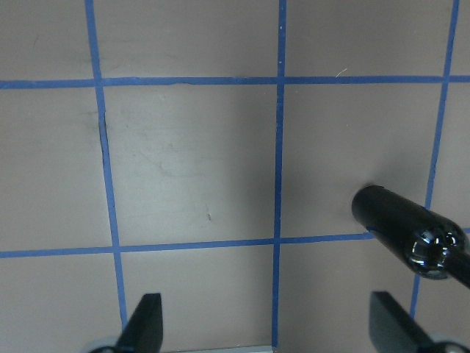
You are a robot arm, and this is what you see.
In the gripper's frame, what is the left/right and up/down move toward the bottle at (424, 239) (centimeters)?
Right by 19.0 cm; down by 3.0 cm
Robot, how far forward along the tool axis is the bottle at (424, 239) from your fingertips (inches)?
8.0 in
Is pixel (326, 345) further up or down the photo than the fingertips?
Down
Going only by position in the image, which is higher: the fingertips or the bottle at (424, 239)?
The bottle at (424, 239)
